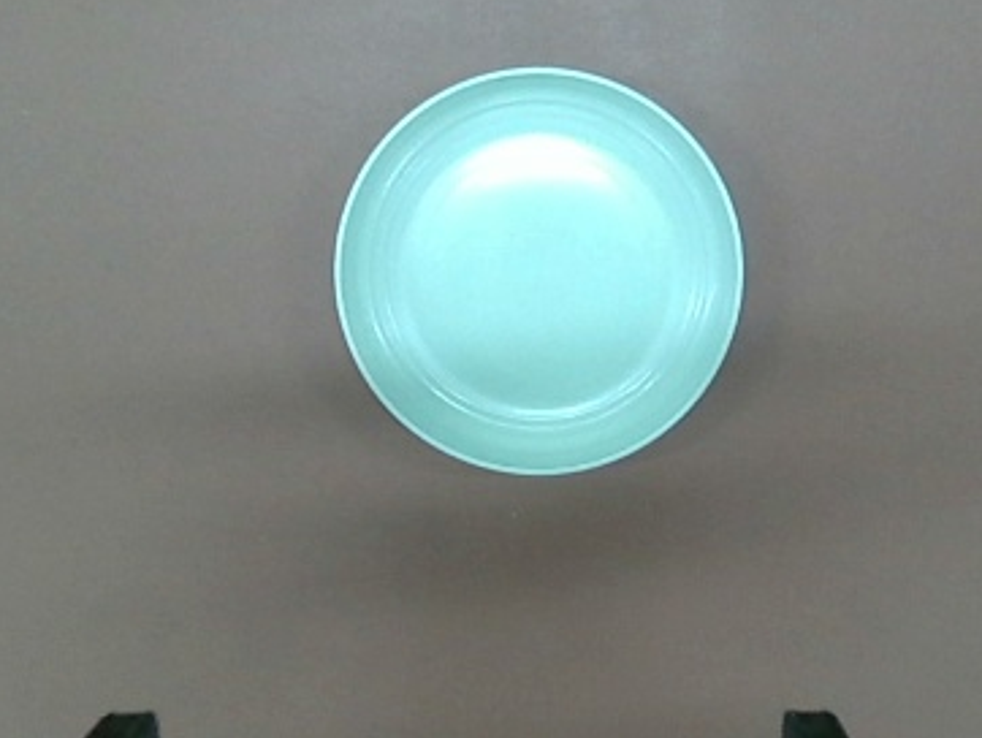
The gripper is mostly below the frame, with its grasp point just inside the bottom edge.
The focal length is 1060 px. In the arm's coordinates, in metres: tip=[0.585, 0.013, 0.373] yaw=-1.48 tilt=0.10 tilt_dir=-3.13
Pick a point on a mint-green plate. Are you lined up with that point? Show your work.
Mint-green plate: pixel (541, 245)
Going straight down, the gripper lands at: (524, 323)
Gap right in the picture ≈ 0.009 m
Gap up in the picture ≈ 0.039 m
Picture right, in the arm's axes = (cos(yaw), sin(yaw)) = (cos(-1.48), sin(-1.48)) = (0.091, -0.996)
Picture up, in the arm's axes = (-sin(yaw), cos(yaw)) = (0.996, 0.091)
Move = gap right · picture right + gap up · picture up = 0.009 · (0.091, -0.996) + 0.039 · (0.996, 0.091) = (0.040, -0.005) m
Goal = tip + move = (0.585, 0.013) + (0.040, -0.005) = (0.625, 0.008) m
Length of the move = √(0.040² + (-0.005)²) = 0.040 m
Lined up (within 0.02 m)? 0.040 ≥ 0.02, so no
